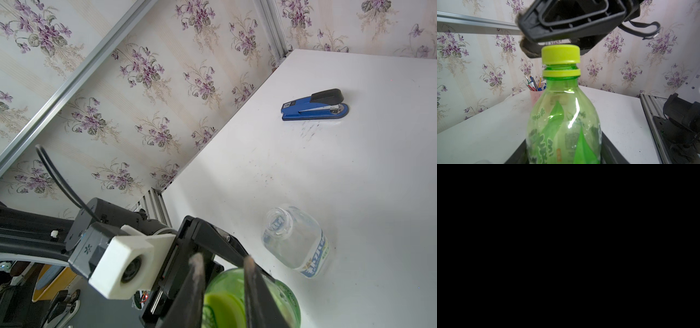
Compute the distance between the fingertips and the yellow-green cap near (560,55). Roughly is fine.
7 cm

